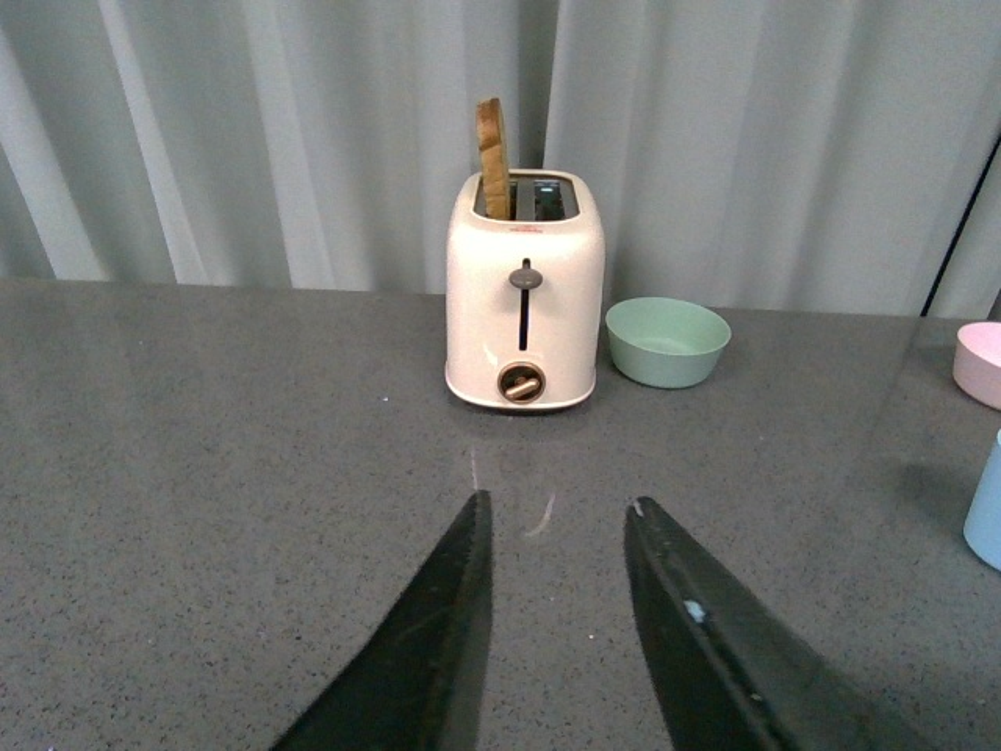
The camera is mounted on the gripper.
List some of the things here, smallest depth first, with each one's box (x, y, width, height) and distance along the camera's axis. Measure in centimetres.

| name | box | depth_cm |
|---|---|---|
| light blue cup | [963, 432, 38, 138] | 41.3 |
| cream toaster | [446, 169, 159, 241] | 47.0 |
| pink bowl | [953, 322, 48, 88] | 57.9 |
| green bowl | [605, 297, 127, 91] | 67.0 |

